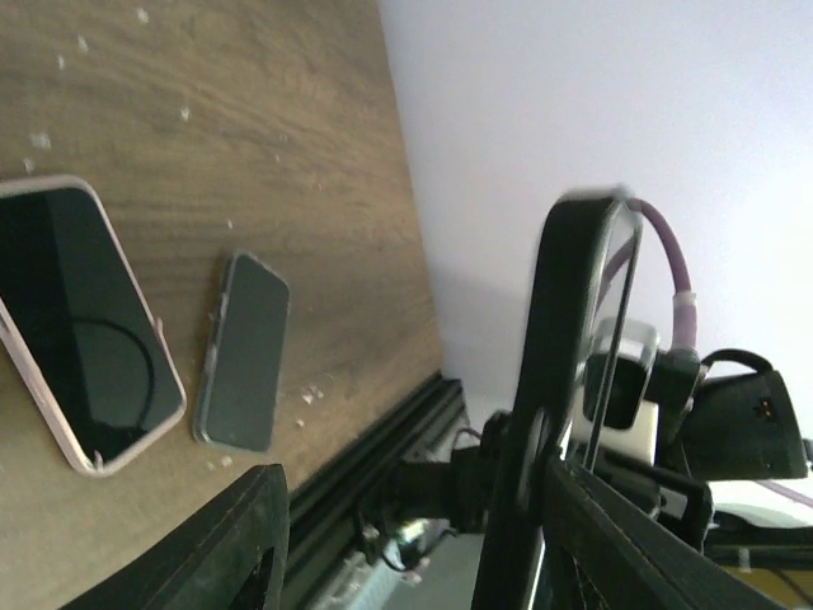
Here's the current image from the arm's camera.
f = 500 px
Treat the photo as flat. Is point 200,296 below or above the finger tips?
Above.
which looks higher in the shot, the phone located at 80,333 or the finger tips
The phone located at 80,333.
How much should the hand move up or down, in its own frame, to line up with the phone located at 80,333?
4.9 centimeters down.
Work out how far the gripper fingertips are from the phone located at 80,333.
24.2 centimeters.
